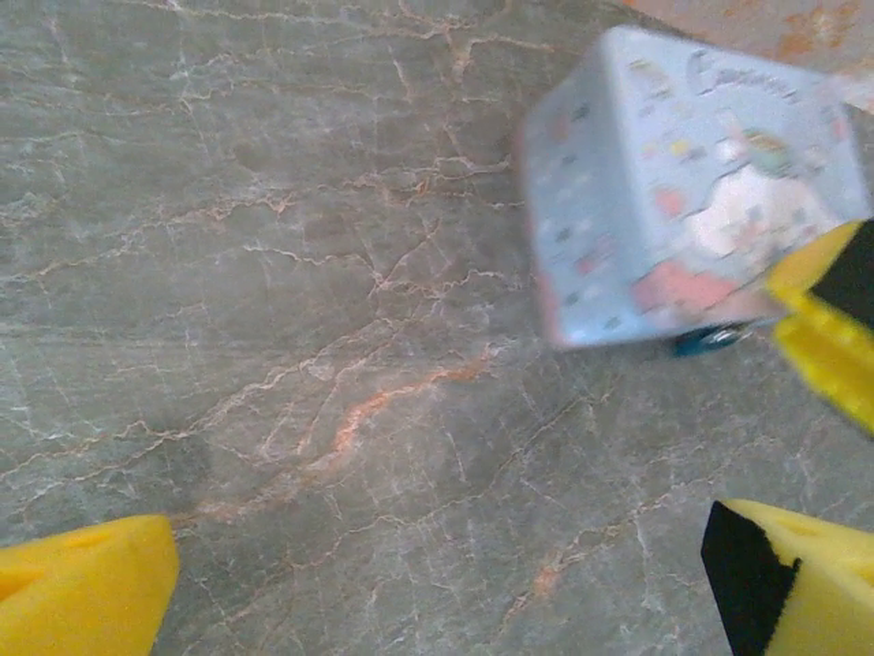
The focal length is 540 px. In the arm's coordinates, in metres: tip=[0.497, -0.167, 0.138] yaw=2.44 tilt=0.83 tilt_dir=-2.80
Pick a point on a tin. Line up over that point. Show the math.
Tin: pixel (642, 178)
Where the gripper would land: (283, 495)
Gap right in the image ≈ 0.117 m
Gap up in the image ≈ 0.120 m
Image right, in the arm's axes = (cos(yaw), sin(yaw)) = (cos(2.44), sin(2.44)) = (-0.764, 0.645)
Image up, in the arm's axes = (-sin(yaw), cos(yaw)) = (-0.645, -0.764)
Move = gap right × image right + gap up × image up = 0.117 × (-0.764, 0.645) + 0.120 × (-0.645, -0.764) = (-0.167, -0.016) m
Target = tip + move = (0.497, -0.167) + (-0.167, -0.016) = (0.330, -0.183) m
Length of the move = √((-0.167)² + (-0.016)²) = 0.168 m
Lined up before the move (within 0.02 m)? 0.168 ≥ 0.02, so no
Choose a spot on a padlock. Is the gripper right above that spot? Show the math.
Padlock: pixel (708, 339)
Where the gripper would land: (283, 495)
Gap right in the image ≈ 0.226 m
Gap up in the image ≈ 0.077 m
Image right, in the arm's axes = (cos(yaw), sin(yaw)) = (cos(2.44), sin(2.44)) = (-0.764, 0.645)
Image up, in the arm's axes = (-sin(yaw), cos(yaw)) = (-0.645, -0.764)
Move = gap right × image right + gap up × image up = 0.226 × (-0.764, 0.645) + 0.077 × (-0.645, -0.764) = (-0.222, 0.087) m
Target = tip + move = (0.497, -0.167) + (-0.222, 0.087) = (0.275, -0.080) m
Length of the move = √((-0.222)² + 0.087²) = 0.238 m
Lined up (within 0.02 m)? 0.238 ≥ 0.02, so no
